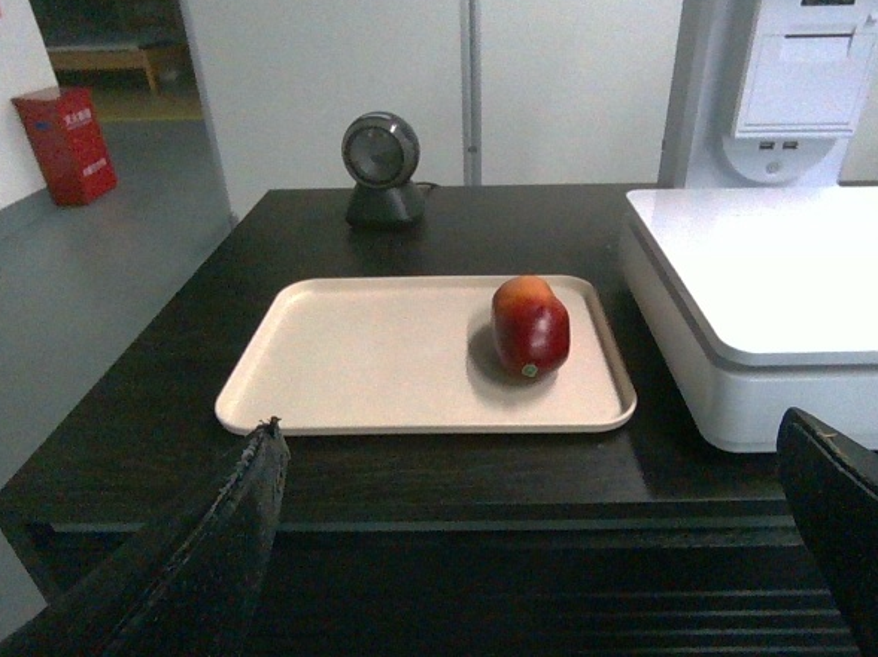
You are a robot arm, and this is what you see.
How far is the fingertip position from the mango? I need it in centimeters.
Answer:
approx. 34.3 centimeters
